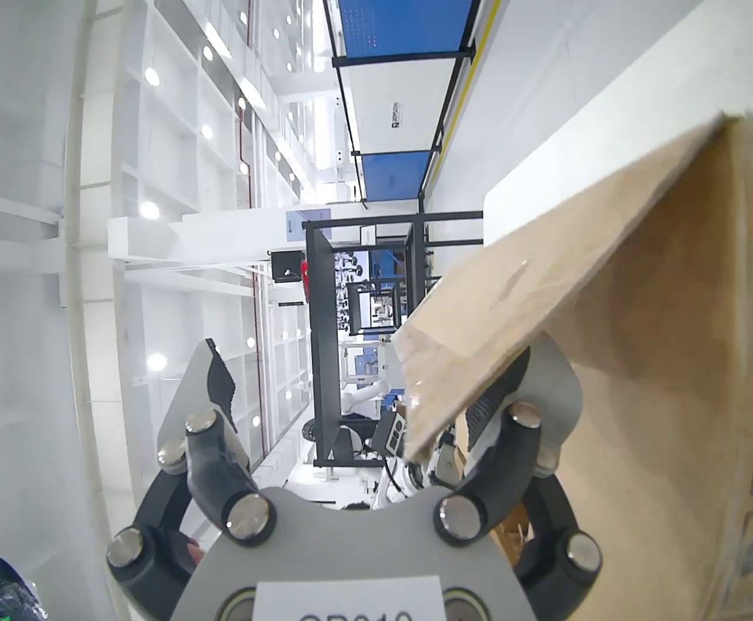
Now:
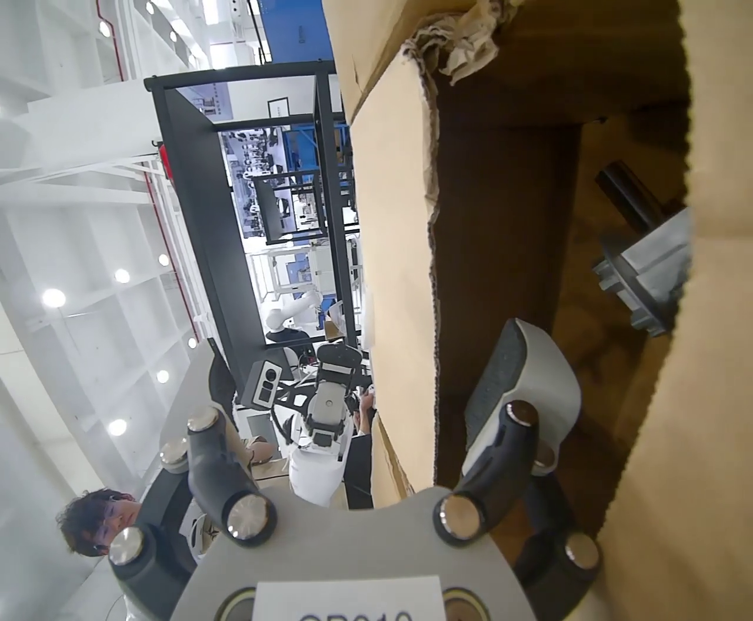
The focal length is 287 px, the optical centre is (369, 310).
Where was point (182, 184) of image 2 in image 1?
[311, 287]
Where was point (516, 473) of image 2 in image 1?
on the gripper
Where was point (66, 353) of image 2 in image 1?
[151, 415]
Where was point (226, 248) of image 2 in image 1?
[328, 335]
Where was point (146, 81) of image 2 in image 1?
[304, 222]
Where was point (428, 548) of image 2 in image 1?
on the gripper
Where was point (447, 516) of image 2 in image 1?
on the gripper
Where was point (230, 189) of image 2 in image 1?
[336, 291]
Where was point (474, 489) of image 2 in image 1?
on the gripper
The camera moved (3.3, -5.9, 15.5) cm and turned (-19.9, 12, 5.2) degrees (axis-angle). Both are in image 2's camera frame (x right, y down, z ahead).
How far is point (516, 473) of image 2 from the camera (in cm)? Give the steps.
Same point in image 1: it moves with the camera, so can't triangulate
Depth by eye ~ 6.5 cm
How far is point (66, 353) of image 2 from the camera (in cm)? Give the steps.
Same point in image 1: (151, 415)
Lens distortion: too large to triangulate
Depth by eye ~ 323.9 cm
